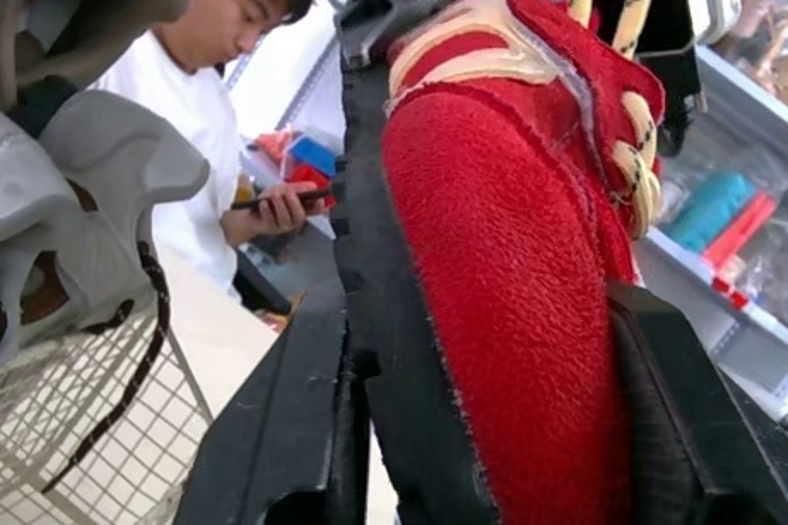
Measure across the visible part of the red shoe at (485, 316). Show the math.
Physical size ≈ 2.9 cm
Edge pixels: (349, 307), (608, 325)
Size in pixels = sqrt((608 - 349)^2 + (325 - 307)^2) = 260 px
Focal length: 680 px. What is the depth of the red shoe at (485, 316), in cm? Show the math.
Depth = focal length * physical size / size in pixels = 680 * 2.9 / 260 = 7.6 cm
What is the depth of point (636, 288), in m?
0.083
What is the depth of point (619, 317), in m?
0.076
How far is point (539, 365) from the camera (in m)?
0.070
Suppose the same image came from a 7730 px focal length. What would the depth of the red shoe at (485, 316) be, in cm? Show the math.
Depth = focal length * physical size / size in pixels = 7730 * 2.9 / 260 = 86.2 cm
